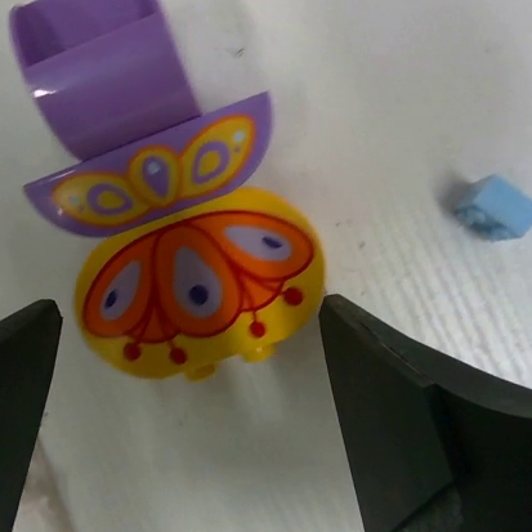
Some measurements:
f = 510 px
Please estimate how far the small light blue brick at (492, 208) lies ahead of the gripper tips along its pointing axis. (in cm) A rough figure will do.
1 cm
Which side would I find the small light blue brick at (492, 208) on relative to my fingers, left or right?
Right
